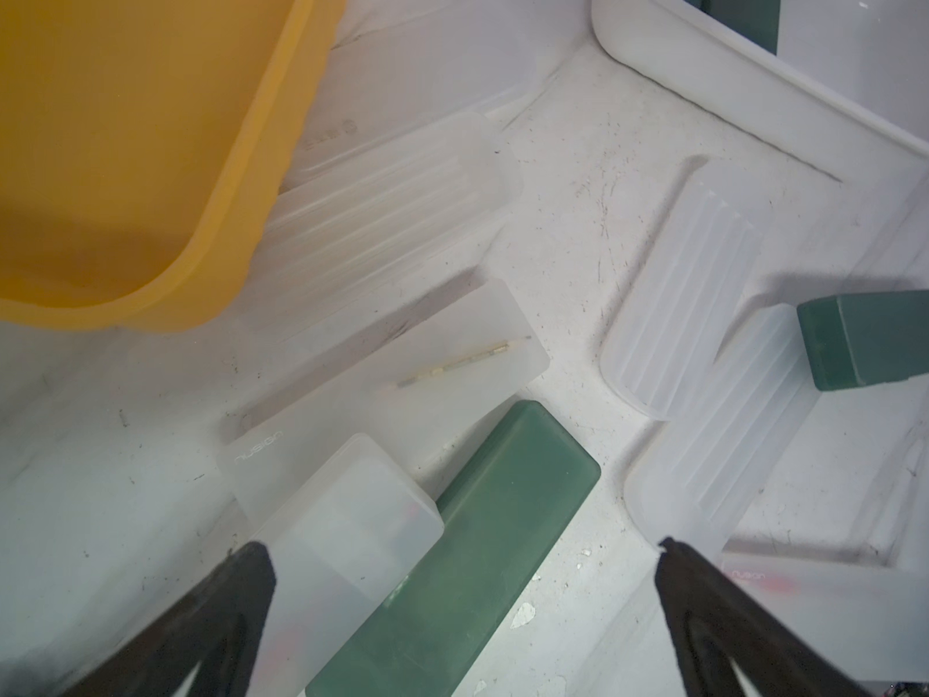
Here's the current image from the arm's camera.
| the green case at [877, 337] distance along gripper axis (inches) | 8.3 |
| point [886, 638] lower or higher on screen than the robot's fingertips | lower |
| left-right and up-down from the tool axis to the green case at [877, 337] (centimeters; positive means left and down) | [-31.8, 4.6] |
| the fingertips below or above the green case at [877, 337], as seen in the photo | below |
